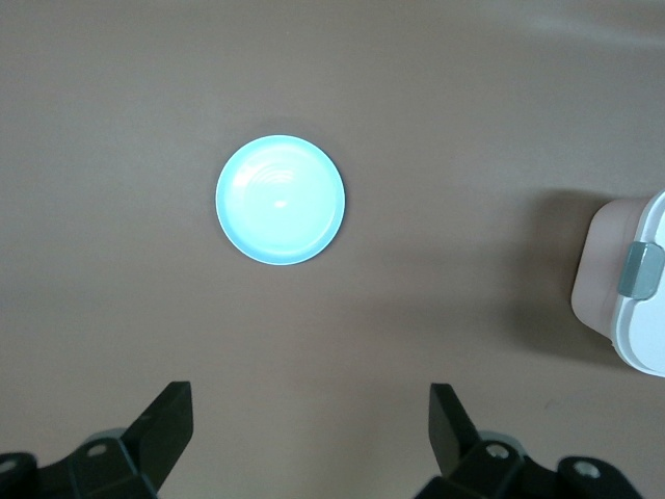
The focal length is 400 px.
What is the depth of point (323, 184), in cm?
58.8
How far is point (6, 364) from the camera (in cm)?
62.1
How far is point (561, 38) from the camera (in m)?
0.571
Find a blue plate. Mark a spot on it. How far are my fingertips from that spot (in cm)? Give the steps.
Where the fingertips would meet: pixel (310, 406), depth ≈ 16.4 cm
Blue plate: pixel (281, 187), depth ≈ 58.9 cm
Ahead = object depth - fingertip depth = 58.9 - 16.4 = 42.5 cm
Right of the fingertips ≈ -7.0 cm
Down from the fingertips ≈ -15.9 cm
Distance = √(ahead² + right² + down²) = √(42.5² + (-7.0)² + (-15.9)²) = 45.9 cm
